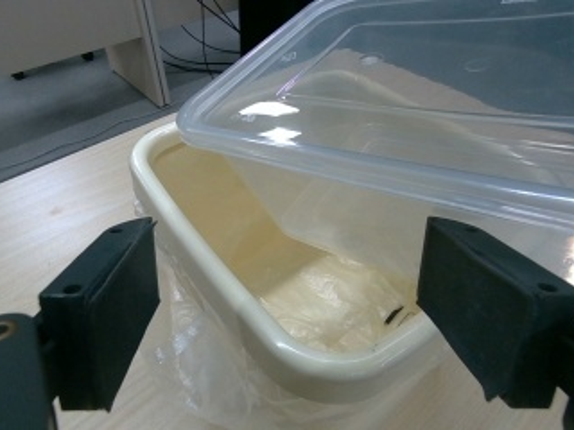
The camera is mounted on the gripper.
I want the depth gap: how far behind the spot at pixel <528, 366> is the spot at pixel <187, 49>? Use inches.
85.6 inches

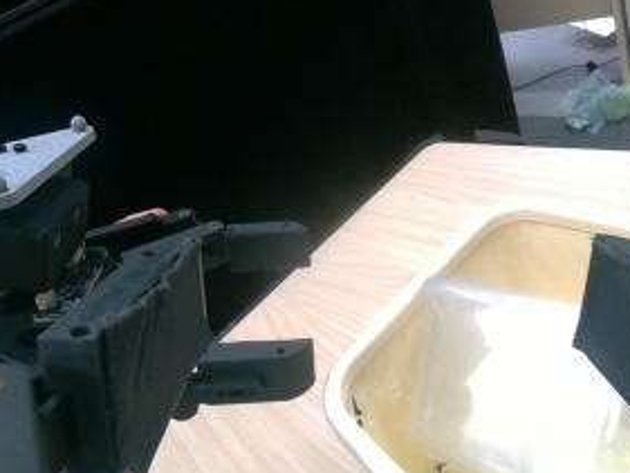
I want the depth gap: how far behind the spot at pixel <335, 328> is the spot at pixel <617, 54>? Use inches.
55.1 inches

